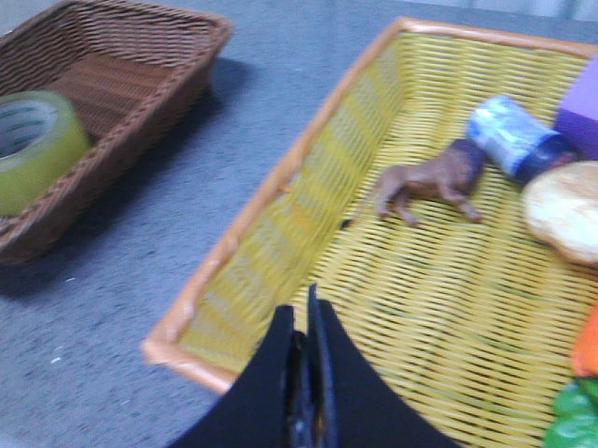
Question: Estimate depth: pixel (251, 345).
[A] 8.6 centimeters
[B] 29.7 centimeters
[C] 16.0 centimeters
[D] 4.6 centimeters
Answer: B

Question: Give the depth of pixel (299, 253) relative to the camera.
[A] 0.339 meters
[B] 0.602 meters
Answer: A

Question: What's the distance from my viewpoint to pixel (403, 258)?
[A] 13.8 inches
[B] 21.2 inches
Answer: A

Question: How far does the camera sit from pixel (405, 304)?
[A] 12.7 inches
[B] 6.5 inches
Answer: A

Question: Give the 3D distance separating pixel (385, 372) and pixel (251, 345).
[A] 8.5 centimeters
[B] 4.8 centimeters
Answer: A

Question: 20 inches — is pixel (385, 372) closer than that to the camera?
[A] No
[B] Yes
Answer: B

